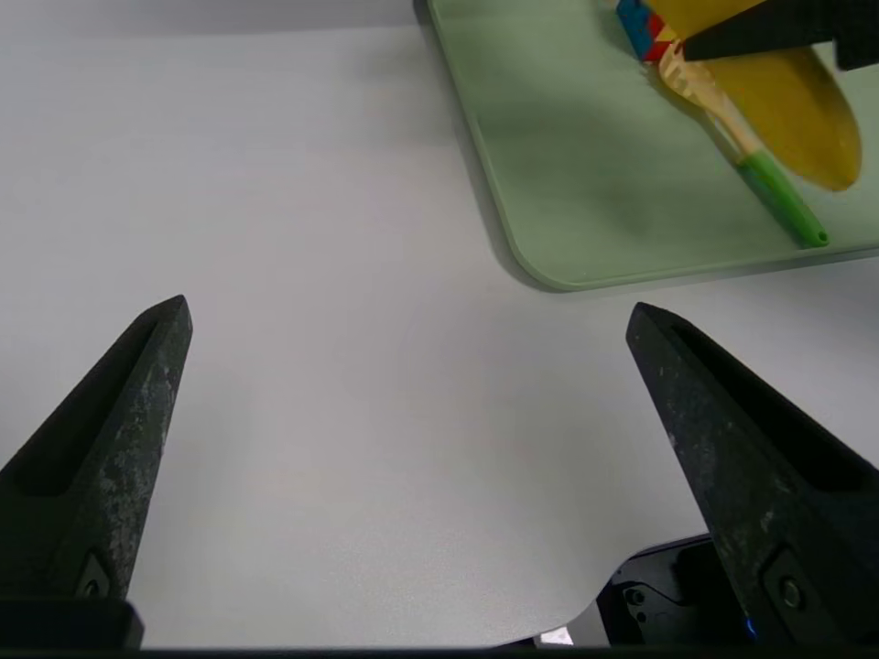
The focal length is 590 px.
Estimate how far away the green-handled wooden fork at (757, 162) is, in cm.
40.3
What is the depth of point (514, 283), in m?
0.35
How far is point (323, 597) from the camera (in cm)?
26.9
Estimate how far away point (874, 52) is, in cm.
21.8
